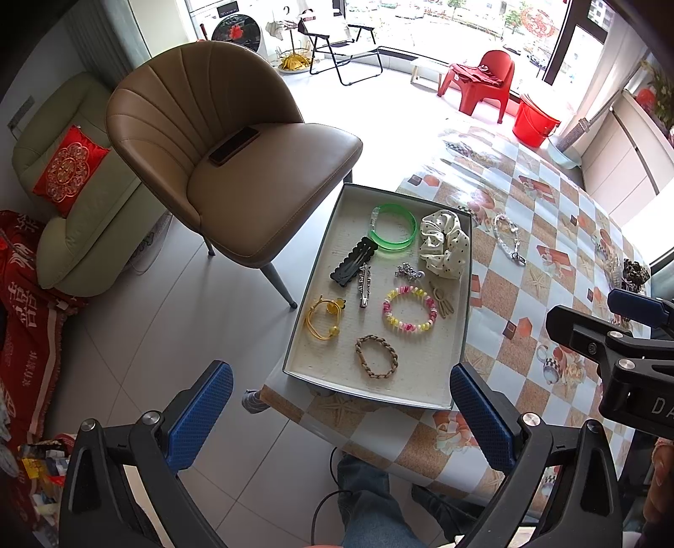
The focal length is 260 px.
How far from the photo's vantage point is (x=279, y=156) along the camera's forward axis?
0.63 m

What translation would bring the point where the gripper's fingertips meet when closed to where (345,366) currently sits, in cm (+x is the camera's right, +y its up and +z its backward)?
(0.7, -6.6, -19.3)

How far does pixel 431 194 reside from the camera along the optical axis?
0.42m

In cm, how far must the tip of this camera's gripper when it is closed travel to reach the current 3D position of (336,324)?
20.8

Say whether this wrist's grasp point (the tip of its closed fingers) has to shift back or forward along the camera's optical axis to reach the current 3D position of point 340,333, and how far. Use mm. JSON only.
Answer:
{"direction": "forward", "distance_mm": 208}

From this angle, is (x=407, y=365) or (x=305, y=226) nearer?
(x=407, y=365)

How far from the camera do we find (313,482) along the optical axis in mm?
730

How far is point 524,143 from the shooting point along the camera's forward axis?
50.76 inches

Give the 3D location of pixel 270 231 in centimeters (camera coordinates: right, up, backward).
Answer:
(-15.3, 12.4, -55.2)

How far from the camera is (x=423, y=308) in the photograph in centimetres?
34.7

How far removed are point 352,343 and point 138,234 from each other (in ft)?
3.84

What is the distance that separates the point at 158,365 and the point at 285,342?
601 millimetres

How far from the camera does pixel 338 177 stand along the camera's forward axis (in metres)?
0.64

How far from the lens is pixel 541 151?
1266mm

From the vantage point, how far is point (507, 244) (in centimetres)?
38.4

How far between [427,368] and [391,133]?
1.40 meters

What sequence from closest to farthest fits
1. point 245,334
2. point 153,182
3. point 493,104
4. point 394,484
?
point 153,182, point 394,484, point 245,334, point 493,104

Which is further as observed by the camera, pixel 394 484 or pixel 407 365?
pixel 394 484

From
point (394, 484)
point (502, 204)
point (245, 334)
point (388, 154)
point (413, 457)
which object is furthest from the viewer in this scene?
point (388, 154)

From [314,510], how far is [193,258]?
116.2cm

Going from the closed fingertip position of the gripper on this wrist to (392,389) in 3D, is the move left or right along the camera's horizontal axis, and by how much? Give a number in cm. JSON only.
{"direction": "right", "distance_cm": 6.8}

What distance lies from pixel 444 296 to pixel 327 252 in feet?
0.59

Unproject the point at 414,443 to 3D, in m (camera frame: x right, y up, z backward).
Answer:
(0.097, -0.201, -0.284)

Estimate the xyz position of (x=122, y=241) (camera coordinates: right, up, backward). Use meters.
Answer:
(-0.991, 0.213, -0.863)

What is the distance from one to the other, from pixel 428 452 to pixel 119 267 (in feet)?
4.48

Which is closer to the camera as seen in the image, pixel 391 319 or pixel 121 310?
pixel 391 319

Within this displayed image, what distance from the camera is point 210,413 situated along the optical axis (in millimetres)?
87
